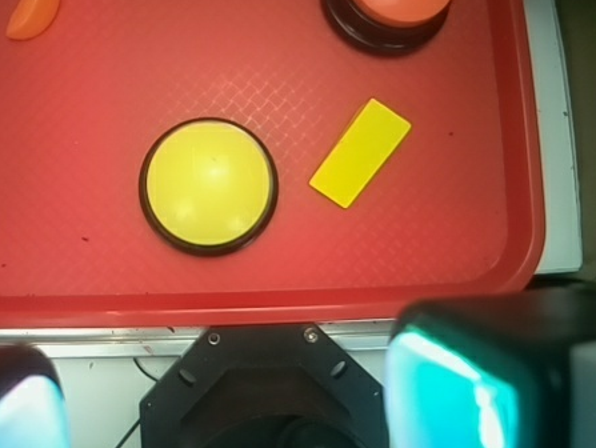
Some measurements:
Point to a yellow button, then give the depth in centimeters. (208, 184), 27.1 cm
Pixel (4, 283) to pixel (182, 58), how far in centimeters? 20.7
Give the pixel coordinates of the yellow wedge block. (362, 152)
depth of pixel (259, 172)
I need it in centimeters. 27.9
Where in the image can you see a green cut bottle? Green cut bottle not found.
